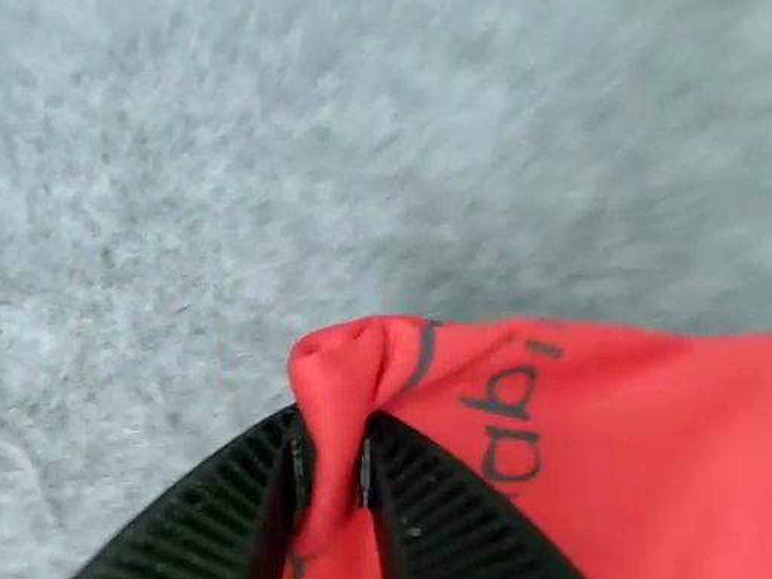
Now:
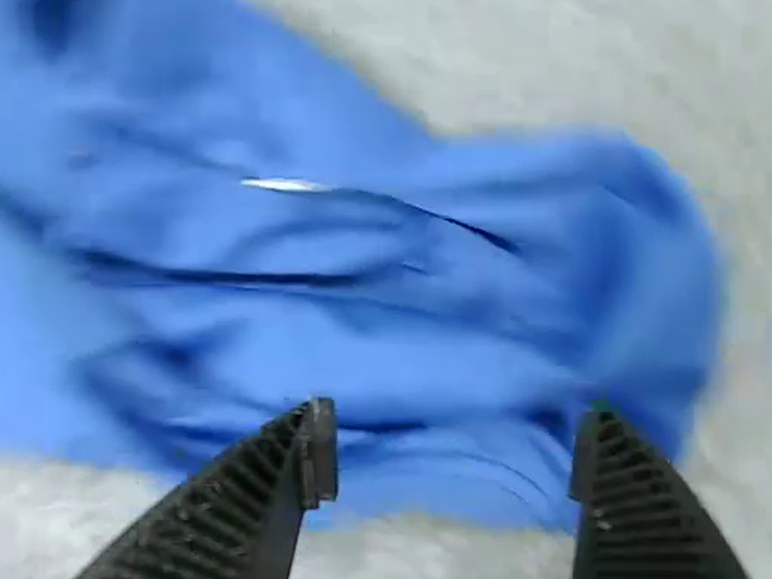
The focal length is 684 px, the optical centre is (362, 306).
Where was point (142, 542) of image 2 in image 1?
on the gripper
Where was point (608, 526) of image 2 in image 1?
on the gripper
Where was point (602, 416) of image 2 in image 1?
on the gripper
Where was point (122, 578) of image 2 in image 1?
on the gripper
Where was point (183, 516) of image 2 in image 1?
on the gripper
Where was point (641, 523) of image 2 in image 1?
on the gripper
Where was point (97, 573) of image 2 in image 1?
on the gripper
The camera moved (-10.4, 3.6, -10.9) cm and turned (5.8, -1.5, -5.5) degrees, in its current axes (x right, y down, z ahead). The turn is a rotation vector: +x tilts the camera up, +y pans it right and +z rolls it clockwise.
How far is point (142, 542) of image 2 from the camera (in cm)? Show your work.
In image 1: it moves with the camera, so can't triangulate
Depth by eye ≈ 9.0 cm
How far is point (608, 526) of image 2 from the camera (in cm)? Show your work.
In image 1: it moves with the camera, so can't triangulate
Depth by eye ≈ 9.2 cm
